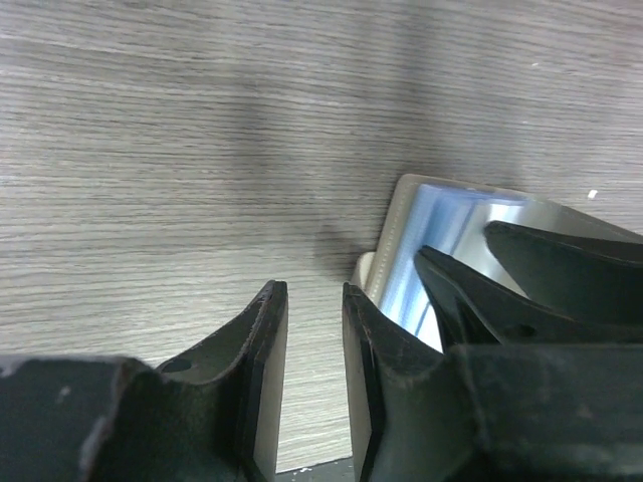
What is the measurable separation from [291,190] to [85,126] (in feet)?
0.254

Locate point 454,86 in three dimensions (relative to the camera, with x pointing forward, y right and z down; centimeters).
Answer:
(17.0, 5.7, -6.8)

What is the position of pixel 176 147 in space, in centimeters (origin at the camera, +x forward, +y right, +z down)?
(14.4, -5.4, -3.5)

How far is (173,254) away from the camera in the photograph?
0.530 ft

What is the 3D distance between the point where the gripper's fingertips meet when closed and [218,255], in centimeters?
4.7

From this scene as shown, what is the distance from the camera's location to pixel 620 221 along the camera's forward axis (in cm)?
24.9

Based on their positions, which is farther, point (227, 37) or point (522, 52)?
point (522, 52)

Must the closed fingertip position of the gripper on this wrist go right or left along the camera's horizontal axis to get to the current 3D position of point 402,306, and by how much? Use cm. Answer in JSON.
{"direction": "right", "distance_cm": 4.5}

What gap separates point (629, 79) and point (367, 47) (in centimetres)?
14.9

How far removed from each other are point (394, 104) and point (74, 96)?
117 mm

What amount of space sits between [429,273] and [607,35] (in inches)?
5.59

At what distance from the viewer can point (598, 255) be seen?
0.451 feet

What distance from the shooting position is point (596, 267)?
0.139m

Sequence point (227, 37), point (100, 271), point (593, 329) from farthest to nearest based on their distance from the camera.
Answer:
point (100, 271) → point (227, 37) → point (593, 329)

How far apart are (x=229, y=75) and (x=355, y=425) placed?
12.1cm

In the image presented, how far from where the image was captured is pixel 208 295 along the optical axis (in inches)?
6.90

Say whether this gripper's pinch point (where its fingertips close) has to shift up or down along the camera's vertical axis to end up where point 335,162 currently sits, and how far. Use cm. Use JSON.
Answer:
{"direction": "up", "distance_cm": 5.3}

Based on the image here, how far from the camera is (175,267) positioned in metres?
0.164

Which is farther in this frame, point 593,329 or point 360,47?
point 360,47

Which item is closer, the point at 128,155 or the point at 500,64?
the point at 128,155

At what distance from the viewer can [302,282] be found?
7.44 inches

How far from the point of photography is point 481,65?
0.170 meters

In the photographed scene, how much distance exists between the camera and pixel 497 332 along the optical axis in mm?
117

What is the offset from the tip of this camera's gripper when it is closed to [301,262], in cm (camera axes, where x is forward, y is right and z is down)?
(3.5, -0.6, -0.9)

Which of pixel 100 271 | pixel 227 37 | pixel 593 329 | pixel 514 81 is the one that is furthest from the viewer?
pixel 514 81

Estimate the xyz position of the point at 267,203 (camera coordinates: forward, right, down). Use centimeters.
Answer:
(16.5, -2.3, -1.7)

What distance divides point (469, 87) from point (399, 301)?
107 millimetres
